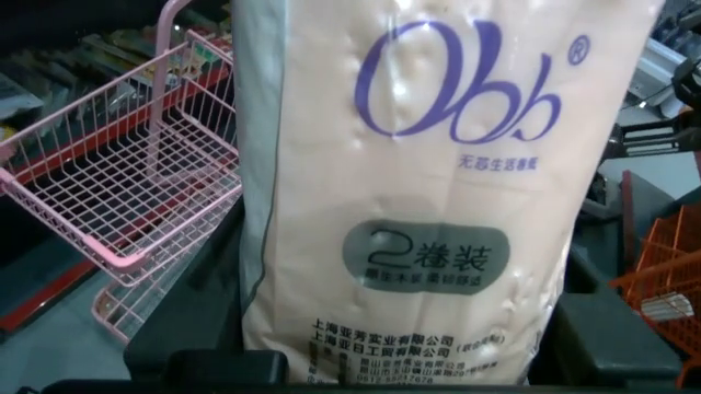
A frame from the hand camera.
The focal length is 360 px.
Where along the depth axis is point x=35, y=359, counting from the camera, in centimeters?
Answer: Approximately 96.8cm.
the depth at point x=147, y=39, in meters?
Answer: About 1.046m.
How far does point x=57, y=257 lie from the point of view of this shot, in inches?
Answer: The camera is 41.5in from point x=57, y=257.
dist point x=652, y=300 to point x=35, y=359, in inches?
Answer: Close to 68.8in.
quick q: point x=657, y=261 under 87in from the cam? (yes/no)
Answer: Yes.
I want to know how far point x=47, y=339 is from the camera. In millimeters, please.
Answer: 1000mm from the camera.
